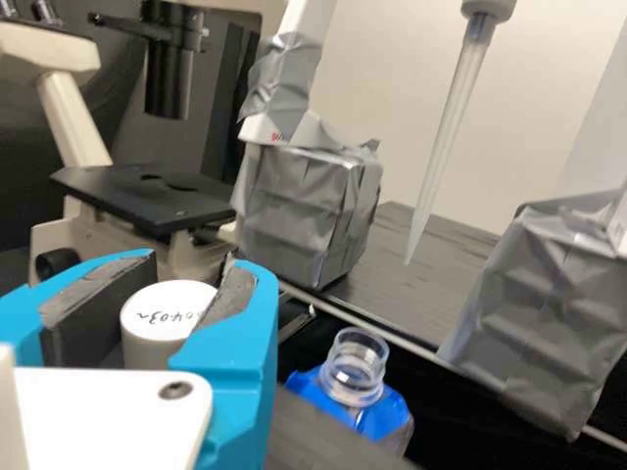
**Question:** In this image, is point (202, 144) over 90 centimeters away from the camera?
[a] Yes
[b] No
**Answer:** [a] Yes

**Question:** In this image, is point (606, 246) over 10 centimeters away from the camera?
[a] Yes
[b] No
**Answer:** [a] Yes

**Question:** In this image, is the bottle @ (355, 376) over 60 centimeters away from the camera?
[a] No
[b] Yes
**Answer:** [a] No

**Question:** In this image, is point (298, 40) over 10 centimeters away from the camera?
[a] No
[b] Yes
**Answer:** [b] Yes

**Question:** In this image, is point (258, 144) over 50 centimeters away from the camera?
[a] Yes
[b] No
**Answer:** [b] No

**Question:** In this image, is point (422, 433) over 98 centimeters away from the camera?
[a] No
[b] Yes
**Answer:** [a] No

